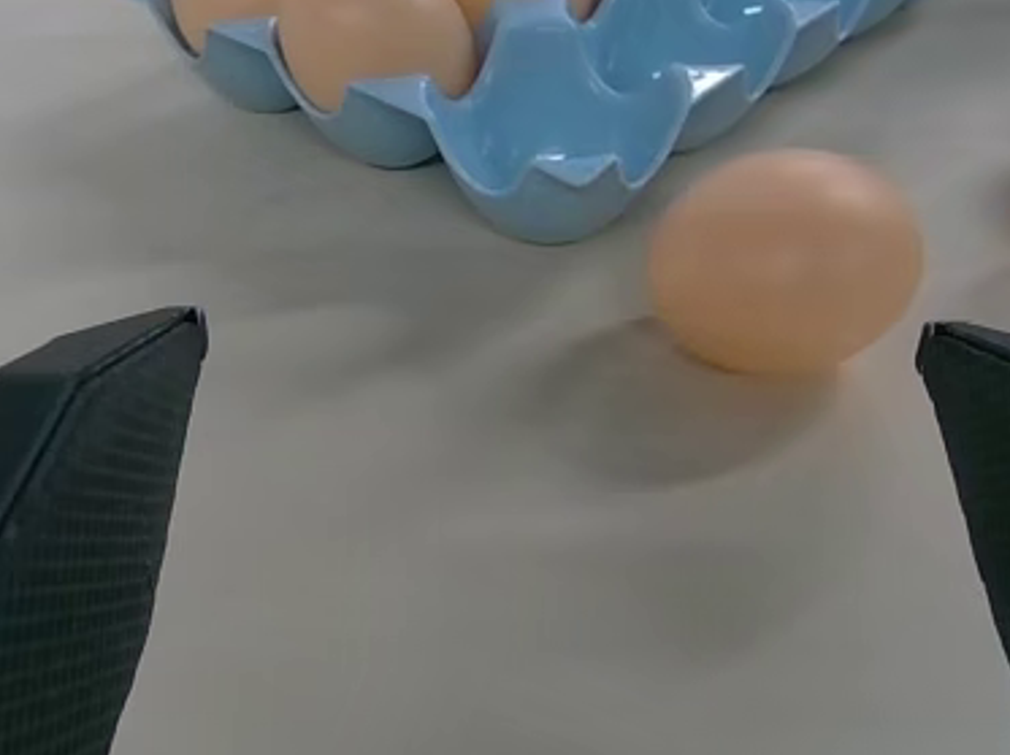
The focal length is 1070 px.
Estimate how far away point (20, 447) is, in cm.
6.9
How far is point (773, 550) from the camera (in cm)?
16.2
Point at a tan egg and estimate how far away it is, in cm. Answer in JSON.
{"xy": [789, 258], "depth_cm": 17.6}
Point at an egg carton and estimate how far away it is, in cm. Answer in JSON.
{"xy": [578, 109], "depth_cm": 23.6}
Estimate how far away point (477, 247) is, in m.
0.23
